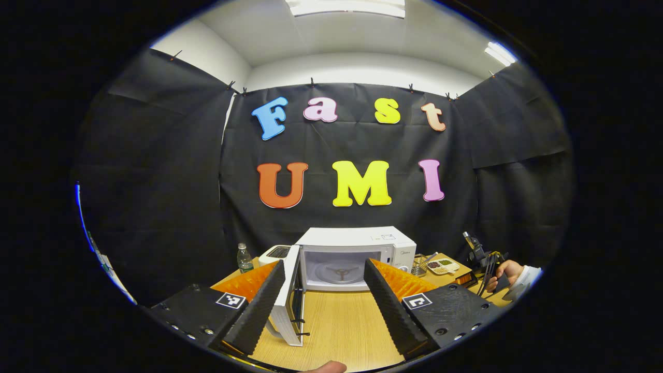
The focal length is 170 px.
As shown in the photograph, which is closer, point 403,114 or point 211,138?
point 211,138

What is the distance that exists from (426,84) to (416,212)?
1313 millimetres

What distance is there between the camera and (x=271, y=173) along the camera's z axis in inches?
38.29

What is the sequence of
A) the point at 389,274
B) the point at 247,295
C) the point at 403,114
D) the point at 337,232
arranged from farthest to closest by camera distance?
the point at 403,114, the point at 337,232, the point at 389,274, the point at 247,295

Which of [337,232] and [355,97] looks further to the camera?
[355,97]

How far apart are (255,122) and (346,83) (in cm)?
76.0

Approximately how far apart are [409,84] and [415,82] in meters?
0.088

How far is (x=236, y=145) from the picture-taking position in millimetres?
989

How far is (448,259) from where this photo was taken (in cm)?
62.2

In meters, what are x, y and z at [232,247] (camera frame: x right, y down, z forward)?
(-0.658, 0.462, 0.936)

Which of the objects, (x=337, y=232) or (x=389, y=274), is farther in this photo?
(x=337, y=232)

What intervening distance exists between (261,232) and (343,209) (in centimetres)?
52.7

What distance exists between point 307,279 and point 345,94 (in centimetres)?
126.2

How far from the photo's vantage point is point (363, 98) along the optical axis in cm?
100.3

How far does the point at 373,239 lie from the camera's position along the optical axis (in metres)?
0.553

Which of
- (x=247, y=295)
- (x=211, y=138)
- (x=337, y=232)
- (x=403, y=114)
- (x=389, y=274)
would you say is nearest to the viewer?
(x=247, y=295)

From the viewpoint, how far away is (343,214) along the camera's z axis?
930 millimetres

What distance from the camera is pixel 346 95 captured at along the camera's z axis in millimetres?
1009

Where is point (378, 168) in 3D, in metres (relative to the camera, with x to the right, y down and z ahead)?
(0.304, -0.142, 0.949)

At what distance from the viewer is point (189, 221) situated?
68.0 centimetres

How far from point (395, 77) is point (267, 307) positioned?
1.654 m

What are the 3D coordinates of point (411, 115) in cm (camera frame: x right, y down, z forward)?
(59.3, -59.2, 96.1)

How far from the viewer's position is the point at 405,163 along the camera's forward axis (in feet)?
3.073
